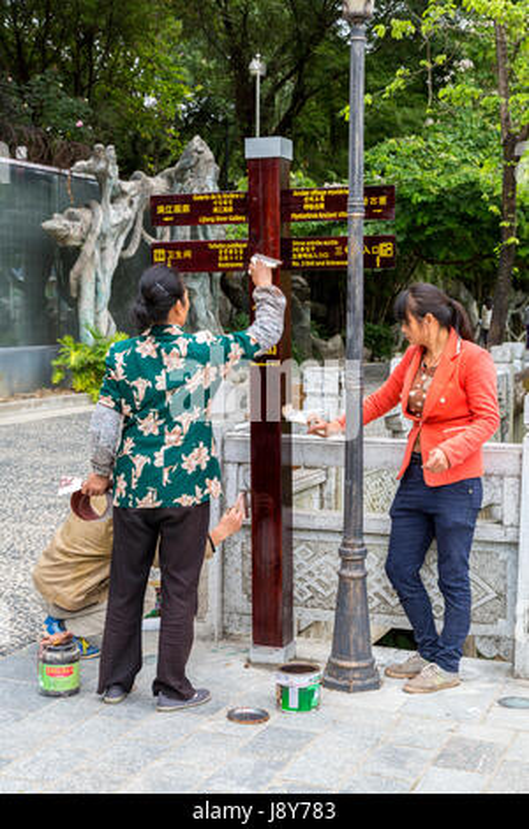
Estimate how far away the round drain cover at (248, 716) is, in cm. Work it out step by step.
Opposite edges: (226, 715), (269, 715)
Physical size ≈ 18.2 cm
Size in the image = 269 - 226 = 43 px
Focal length ≈ 990 px
Distance = focal length × physical size / size in the image = 990 × 18.2 / 43 = 419.0 cm
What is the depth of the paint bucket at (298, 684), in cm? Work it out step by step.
Opposite edges: (298, 661), (298, 712)
Physical size ≈ 21.7 cm
Size in the image = 712 - 661 = 51 px
Distance = focal length × physical size / size in the image = 990 × 21.7 / 51 = 421.2 cm
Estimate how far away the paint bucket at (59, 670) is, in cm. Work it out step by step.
Opposite edges: (55, 637), (55, 697)
Physical size ≈ 26.5 cm
Size in the image = 697 - 637 = 60 px
Distance = focal length × physical size / size in the image = 990 × 26.5 / 60 = 437.2 cm
